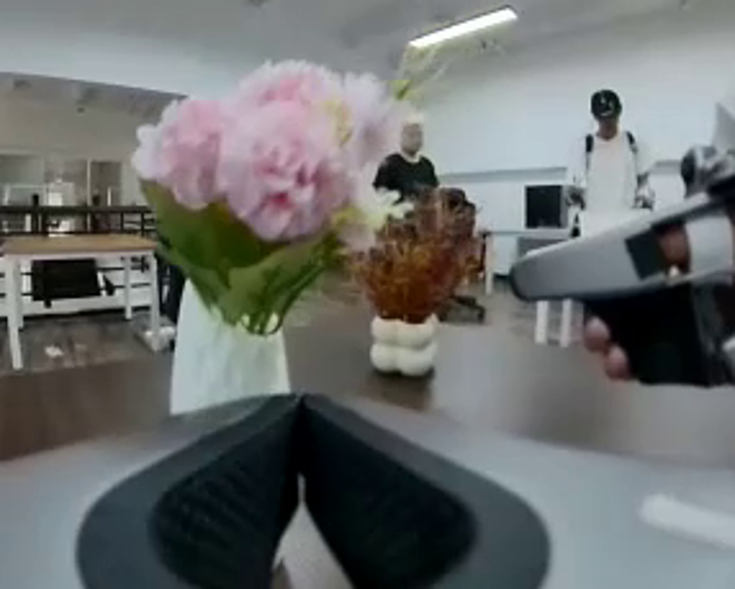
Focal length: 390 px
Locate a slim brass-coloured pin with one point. not in the image
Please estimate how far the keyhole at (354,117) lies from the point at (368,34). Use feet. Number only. not found
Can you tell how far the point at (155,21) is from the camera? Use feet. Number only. 8.7
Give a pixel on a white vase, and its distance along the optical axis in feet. (227,356), 0.6 feet
